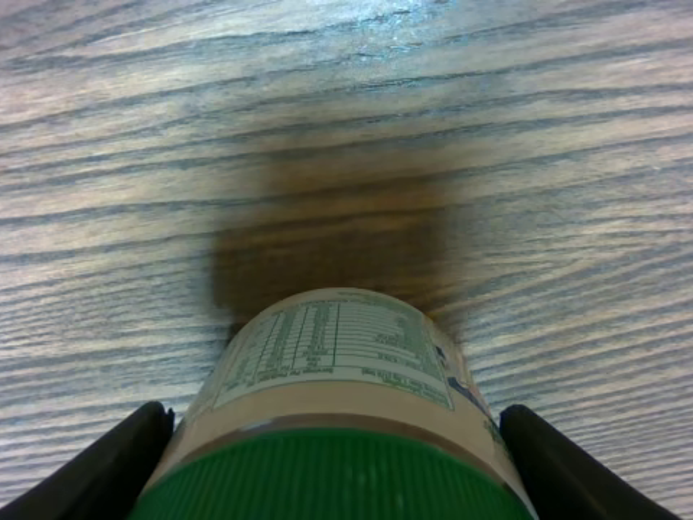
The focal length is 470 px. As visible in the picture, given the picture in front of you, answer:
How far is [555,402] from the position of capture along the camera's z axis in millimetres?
127

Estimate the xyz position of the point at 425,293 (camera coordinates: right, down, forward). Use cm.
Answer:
(2.0, 0.9, 12.0)

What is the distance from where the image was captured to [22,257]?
0.12 metres

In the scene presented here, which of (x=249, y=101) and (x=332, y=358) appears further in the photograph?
(x=249, y=101)

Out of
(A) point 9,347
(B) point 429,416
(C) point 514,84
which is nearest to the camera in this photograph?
(B) point 429,416

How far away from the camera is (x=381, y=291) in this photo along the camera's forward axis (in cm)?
12.0

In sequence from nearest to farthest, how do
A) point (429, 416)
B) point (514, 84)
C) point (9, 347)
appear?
point (429, 416)
point (514, 84)
point (9, 347)

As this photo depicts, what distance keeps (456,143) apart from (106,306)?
0.10 meters

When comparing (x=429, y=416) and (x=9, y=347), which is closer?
(x=429, y=416)

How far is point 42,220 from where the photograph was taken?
11.7 centimetres

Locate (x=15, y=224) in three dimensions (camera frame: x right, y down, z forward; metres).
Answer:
(-0.083, -0.009, 0.117)

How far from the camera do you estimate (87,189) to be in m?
0.11

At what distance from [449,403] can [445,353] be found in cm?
2.4

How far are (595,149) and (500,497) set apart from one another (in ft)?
0.28

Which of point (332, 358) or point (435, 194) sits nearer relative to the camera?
point (332, 358)

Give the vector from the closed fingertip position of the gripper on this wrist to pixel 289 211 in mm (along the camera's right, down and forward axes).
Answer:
(-14, -46, 20)

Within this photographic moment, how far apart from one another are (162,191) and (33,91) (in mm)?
37

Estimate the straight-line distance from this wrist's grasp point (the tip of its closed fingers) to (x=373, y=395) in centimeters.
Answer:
3.1

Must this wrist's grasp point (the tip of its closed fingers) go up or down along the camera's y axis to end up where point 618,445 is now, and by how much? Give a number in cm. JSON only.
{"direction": "down", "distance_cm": 1.8}

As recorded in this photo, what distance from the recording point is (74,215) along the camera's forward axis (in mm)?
116

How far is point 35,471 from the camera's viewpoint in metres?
0.14

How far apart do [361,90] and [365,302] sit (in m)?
0.05

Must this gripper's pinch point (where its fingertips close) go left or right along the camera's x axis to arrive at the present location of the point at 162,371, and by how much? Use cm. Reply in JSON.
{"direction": "left", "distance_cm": 5.0}

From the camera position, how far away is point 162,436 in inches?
3.26

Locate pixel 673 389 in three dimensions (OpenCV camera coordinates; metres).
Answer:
(0.089, 0.035, 0.126)

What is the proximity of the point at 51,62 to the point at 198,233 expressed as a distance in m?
0.05

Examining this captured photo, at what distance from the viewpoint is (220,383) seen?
0.268ft
